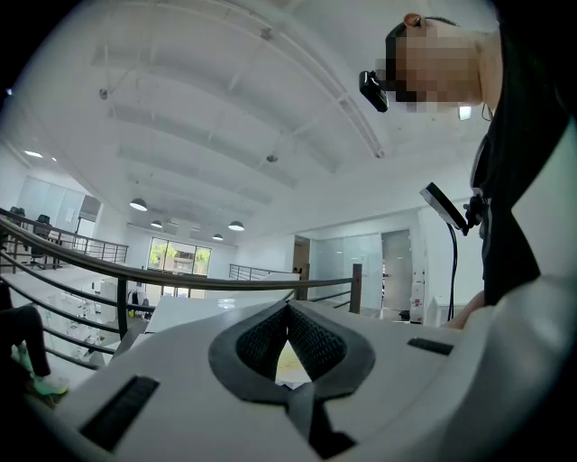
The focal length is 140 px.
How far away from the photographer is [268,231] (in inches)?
183.65

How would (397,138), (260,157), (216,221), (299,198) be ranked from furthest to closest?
(216,221) > (299,198) > (260,157) > (397,138)

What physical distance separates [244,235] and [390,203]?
5.32 meters

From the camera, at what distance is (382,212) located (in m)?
2.23

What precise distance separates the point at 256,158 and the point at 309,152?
53.52 inches

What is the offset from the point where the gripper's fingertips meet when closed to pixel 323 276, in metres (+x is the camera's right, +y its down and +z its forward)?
(1.289, 1.647, 4.798)

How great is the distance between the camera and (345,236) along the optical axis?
4606mm

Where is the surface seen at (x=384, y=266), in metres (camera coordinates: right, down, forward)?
(2.901, 1.068, 3.574)

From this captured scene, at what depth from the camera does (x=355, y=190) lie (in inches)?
105.70

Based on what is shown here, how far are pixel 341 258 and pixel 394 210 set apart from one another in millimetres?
2850

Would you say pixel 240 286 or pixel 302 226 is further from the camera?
pixel 302 226

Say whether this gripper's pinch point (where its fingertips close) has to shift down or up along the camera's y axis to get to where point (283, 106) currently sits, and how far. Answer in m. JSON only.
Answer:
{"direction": "up", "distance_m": 2.165}

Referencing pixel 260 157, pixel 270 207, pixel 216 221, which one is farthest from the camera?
pixel 216 221

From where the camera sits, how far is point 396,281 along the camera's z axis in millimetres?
3244

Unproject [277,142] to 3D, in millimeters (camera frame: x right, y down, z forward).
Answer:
(-247, -1927, 2626)

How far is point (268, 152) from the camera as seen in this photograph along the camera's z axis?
2.94 metres

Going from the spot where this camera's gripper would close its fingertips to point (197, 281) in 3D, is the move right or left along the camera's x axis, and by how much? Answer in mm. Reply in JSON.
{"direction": "left", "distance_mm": 692}

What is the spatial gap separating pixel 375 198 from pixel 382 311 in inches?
129.65

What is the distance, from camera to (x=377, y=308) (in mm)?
3386

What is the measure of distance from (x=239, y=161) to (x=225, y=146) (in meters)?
0.48

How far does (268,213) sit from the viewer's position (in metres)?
4.86

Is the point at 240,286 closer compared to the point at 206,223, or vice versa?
the point at 240,286

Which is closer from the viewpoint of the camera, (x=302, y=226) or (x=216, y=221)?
(x=302, y=226)

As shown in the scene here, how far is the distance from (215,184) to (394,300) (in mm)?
6386

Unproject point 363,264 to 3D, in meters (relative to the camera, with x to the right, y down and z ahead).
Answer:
(2.406, 1.072, 3.990)

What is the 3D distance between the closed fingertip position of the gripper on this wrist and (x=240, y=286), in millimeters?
1122

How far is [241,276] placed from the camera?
5589 millimetres
